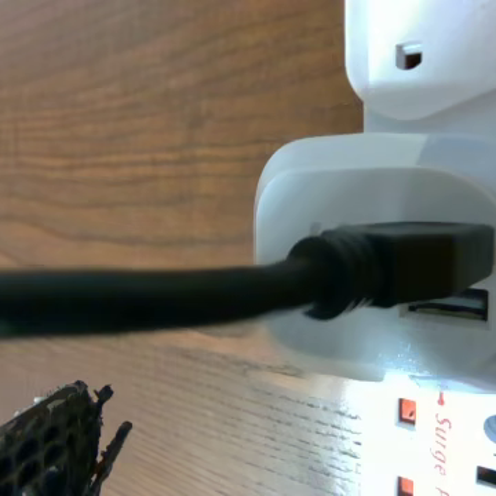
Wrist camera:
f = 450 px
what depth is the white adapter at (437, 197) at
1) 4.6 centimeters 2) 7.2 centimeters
2)
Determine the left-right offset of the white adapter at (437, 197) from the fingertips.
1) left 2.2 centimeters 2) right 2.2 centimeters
2)
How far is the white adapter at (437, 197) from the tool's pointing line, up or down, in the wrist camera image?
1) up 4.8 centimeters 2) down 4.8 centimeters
1)
